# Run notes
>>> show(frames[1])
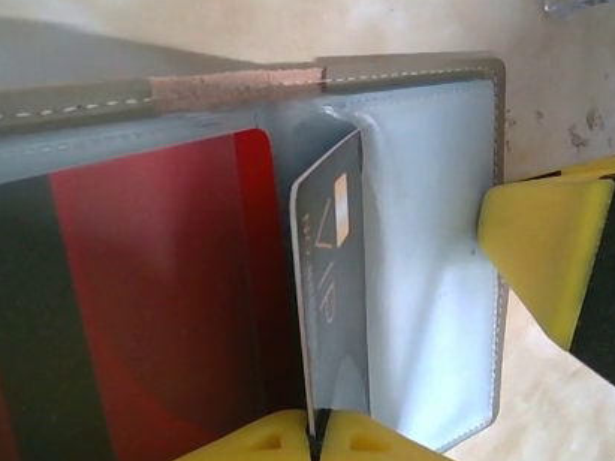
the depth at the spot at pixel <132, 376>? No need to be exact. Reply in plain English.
Maybe 10 centimetres.
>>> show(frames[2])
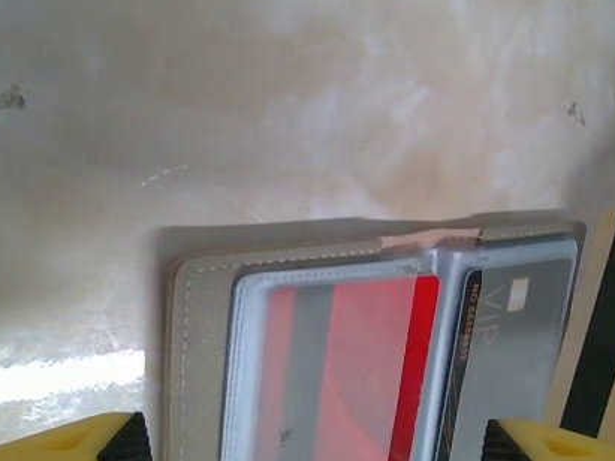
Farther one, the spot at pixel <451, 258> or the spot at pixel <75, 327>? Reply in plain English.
The spot at pixel <451, 258>, it's more distant.
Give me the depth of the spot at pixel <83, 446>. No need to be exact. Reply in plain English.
8 centimetres.
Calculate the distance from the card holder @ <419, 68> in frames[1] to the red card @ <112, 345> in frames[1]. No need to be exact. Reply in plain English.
Around 9 centimetres, point to point.
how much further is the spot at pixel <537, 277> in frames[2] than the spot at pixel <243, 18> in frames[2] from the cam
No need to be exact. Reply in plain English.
by 7 centimetres
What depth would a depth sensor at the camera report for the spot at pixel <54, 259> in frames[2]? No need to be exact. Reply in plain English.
The depth is 12 centimetres.
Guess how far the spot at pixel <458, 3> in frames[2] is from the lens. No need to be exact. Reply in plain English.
About 16 centimetres from the camera.
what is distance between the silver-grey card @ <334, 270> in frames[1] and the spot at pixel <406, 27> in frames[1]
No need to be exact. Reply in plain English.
It's about 6 centimetres.
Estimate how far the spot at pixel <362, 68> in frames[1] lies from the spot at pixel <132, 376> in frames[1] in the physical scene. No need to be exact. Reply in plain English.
I'd say 8 centimetres.
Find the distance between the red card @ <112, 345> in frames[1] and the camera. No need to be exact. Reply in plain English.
The red card @ <112, 345> in frames[1] sits about 9 centimetres away.
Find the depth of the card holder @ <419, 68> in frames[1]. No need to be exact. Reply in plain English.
Roughly 13 centimetres.
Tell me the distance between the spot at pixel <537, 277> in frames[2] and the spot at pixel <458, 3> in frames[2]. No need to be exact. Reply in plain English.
Close to 9 centimetres.
